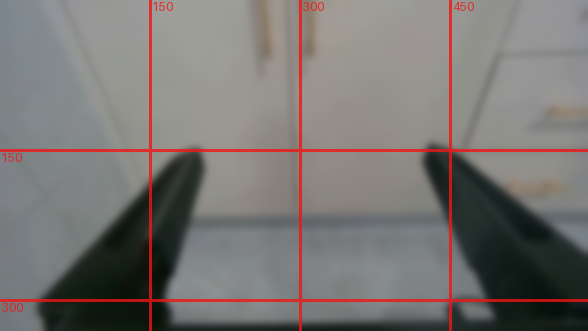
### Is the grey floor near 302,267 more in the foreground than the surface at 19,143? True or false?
False.

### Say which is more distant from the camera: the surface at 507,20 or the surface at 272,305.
The surface at 272,305.

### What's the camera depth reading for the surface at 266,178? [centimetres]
Roughly 76.7 cm.

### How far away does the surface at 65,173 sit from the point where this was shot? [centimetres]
Roughly 58.2 cm.

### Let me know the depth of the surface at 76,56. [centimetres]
Roughly 58.4 cm.

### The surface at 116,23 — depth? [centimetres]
Roughly 54.5 cm.

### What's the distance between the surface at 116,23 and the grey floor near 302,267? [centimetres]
Roughly 70.6 cm.

